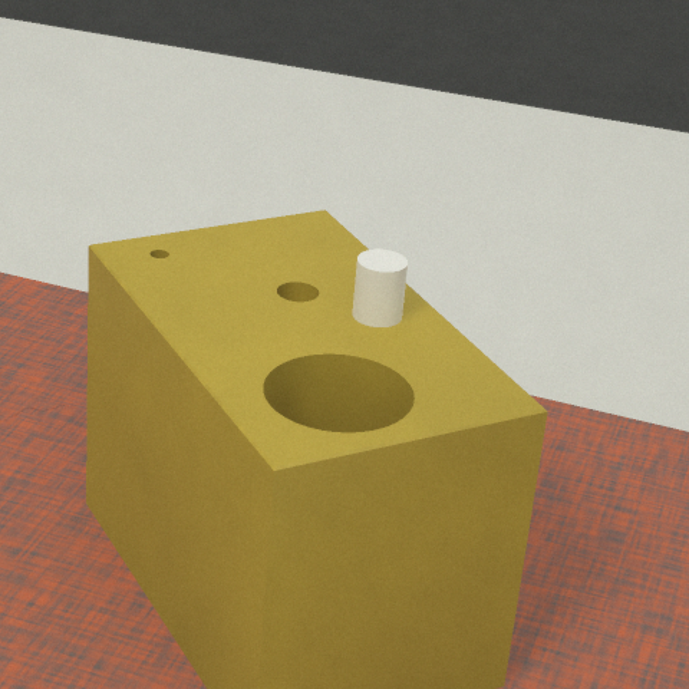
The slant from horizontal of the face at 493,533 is 90°.
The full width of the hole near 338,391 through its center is 3 cm.
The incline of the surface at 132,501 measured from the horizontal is 90°.
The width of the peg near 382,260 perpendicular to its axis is 1 cm.
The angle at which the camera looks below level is 29°.
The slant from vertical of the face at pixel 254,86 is 90°.
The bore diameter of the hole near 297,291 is 1 cm.
